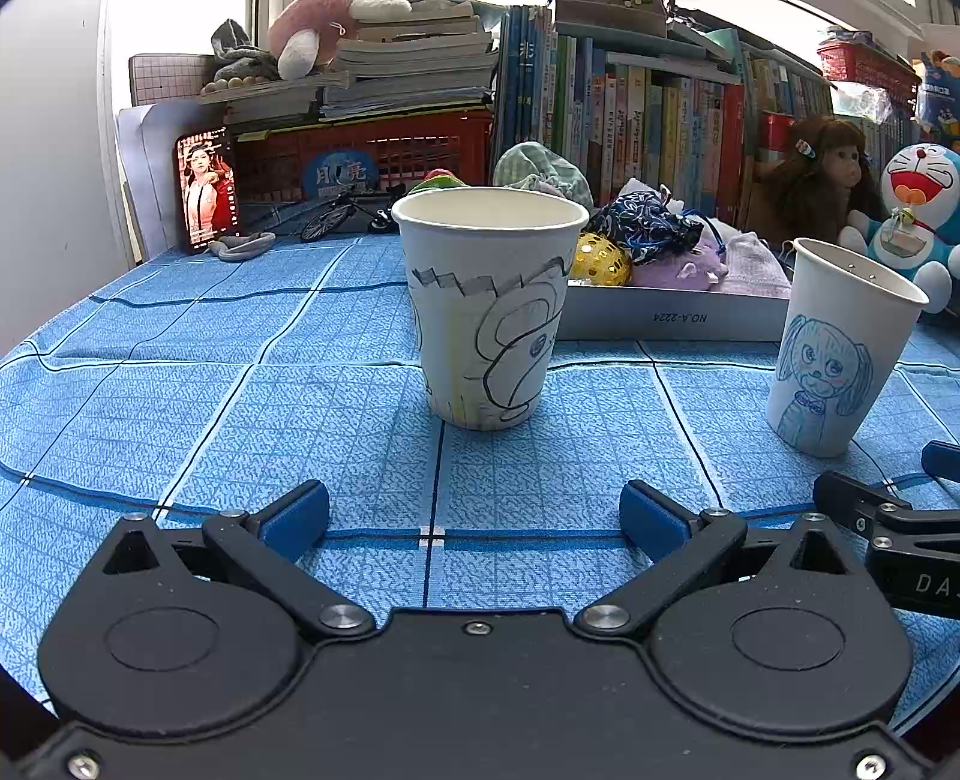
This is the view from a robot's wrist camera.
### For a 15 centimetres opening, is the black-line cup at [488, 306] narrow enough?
yes

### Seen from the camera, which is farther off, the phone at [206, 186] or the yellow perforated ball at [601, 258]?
the phone

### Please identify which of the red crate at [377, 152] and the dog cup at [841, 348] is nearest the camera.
the dog cup

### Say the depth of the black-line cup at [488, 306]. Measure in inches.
~6.1 inches

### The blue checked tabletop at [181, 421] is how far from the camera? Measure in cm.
~18.5 centimetres

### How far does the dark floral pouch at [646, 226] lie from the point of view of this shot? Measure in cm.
~29.6 centimetres

